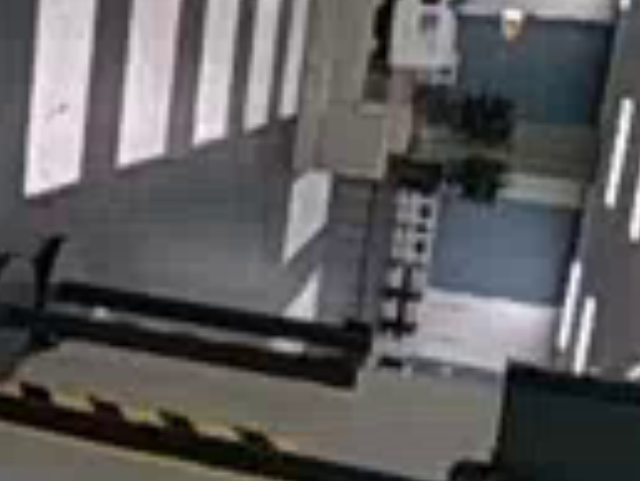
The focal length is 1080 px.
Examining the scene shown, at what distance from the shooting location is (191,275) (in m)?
4.636

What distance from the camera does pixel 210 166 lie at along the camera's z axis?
4680 mm

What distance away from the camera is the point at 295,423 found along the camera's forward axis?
2.696 meters

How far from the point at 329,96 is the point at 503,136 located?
6.412m

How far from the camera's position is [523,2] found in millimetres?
12617

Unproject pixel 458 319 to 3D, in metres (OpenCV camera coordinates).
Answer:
(1.553, 0.947, 13.433)

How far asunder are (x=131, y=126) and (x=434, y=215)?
10.175 meters

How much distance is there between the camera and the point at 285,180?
6.560 meters

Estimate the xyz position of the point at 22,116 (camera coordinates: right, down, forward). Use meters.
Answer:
(-0.737, -0.309, 2.584)

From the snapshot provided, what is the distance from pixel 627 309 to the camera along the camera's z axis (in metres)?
9.904

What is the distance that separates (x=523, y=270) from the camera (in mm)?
13400

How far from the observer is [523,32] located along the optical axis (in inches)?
514.35

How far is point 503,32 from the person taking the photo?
13.071 meters

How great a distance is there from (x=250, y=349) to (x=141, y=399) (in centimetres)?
36.6

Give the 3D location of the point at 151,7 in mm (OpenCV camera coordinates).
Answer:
(-557, -766, 3488)
